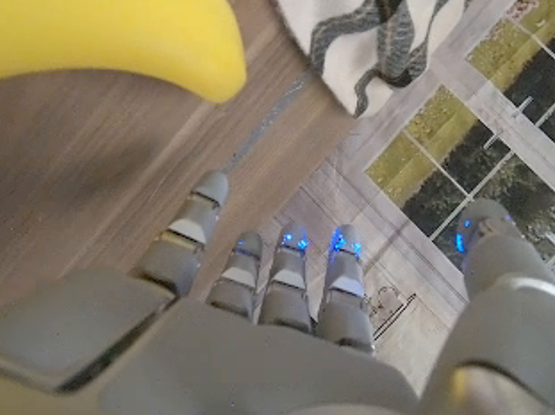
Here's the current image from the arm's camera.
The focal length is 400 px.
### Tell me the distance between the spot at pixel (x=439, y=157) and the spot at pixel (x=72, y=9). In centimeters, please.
Approximately 49.6 centimeters.

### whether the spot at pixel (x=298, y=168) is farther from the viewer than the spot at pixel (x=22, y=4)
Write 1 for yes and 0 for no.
1

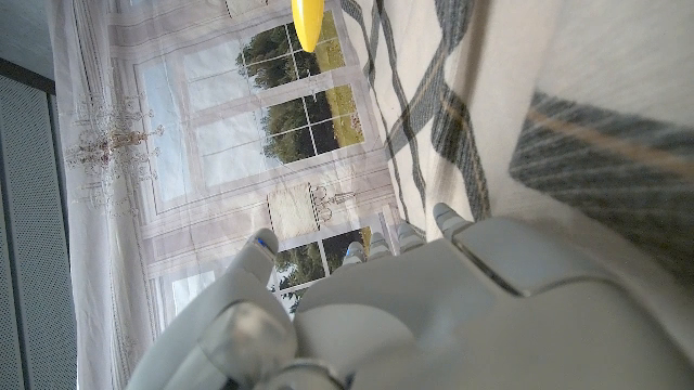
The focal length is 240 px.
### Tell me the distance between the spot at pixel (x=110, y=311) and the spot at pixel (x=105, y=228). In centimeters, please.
Approximately 18.9 centimeters.

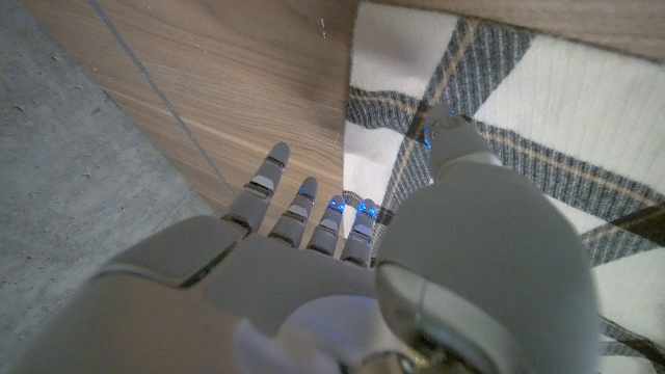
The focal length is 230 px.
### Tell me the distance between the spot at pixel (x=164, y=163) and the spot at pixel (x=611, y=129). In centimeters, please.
Approximately 81.5 centimeters.

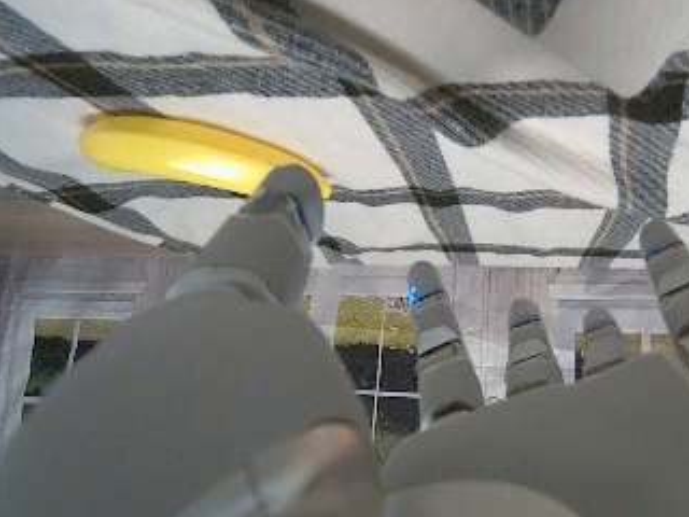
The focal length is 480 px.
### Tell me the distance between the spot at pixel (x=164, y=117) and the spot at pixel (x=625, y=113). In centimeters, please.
Approximately 28.1 centimeters.

